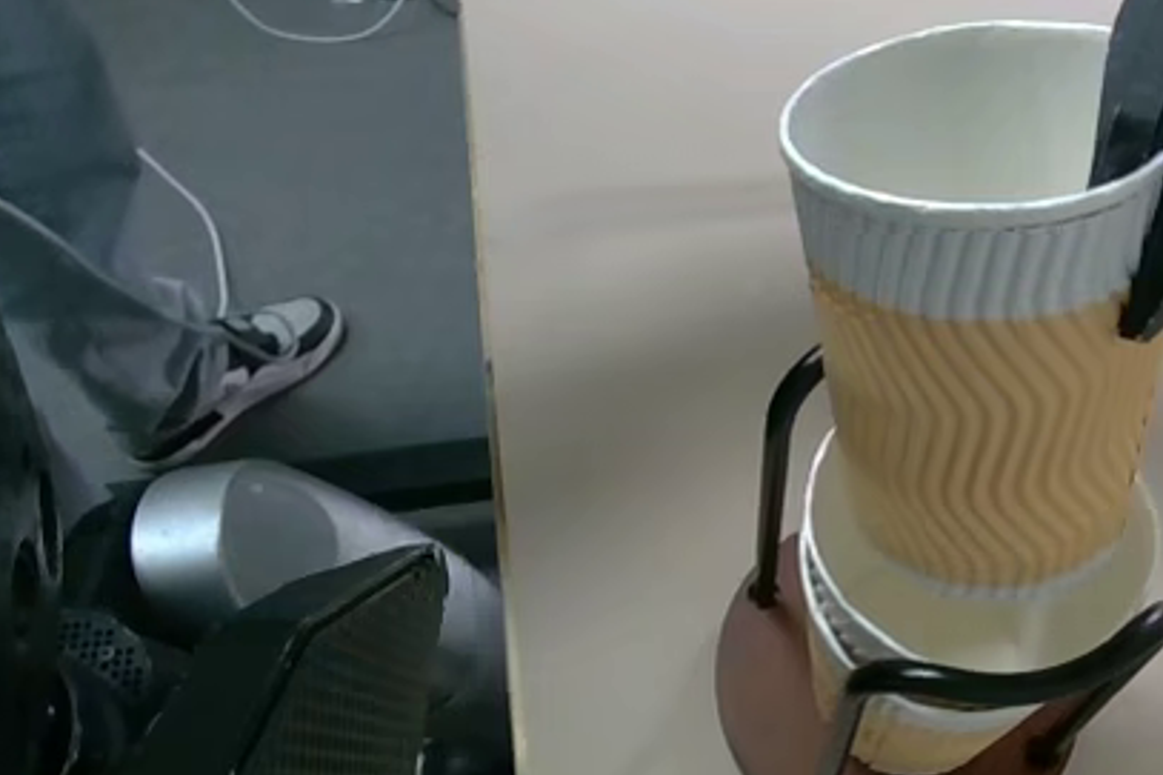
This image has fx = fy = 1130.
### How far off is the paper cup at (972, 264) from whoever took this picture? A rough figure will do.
16 cm.

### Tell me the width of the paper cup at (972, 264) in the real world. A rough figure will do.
5 cm.

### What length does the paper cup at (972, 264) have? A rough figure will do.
10 cm.

